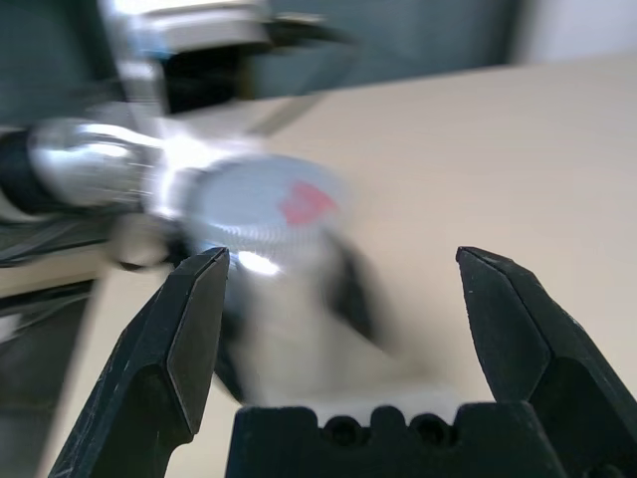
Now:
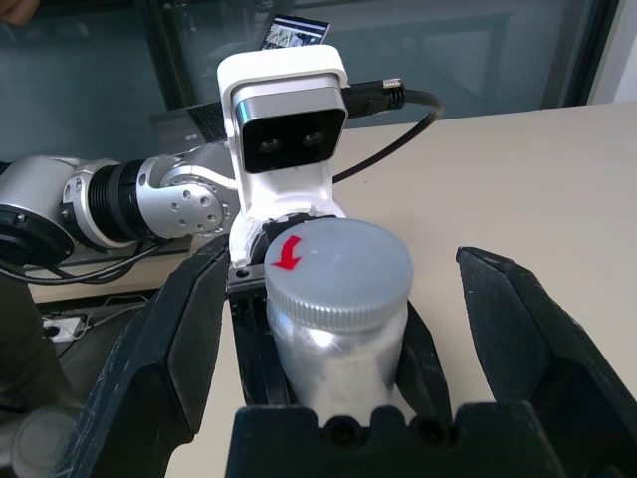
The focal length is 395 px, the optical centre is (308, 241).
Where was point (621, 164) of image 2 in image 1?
[540, 111]
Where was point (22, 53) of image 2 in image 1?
out of view
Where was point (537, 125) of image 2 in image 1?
[464, 78]
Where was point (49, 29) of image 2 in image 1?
out of view
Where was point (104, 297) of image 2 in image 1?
[38, 292]
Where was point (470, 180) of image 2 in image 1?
[403, 134]
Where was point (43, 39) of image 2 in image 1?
out of view
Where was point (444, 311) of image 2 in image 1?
[383, 259]
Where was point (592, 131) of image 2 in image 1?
[514, 82]
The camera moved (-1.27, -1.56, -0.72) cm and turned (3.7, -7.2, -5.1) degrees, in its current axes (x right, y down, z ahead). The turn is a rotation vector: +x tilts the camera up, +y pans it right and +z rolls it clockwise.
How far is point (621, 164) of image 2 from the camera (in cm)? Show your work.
Same point in image 1: (540, 111)
Lens distortion: too large to triangulate
Depth by eye ≈ 56.0 cm
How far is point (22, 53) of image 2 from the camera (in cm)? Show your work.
Same point in image 1: out of view, so can't triangulate
Depth by eye ≈ 94.2 cm
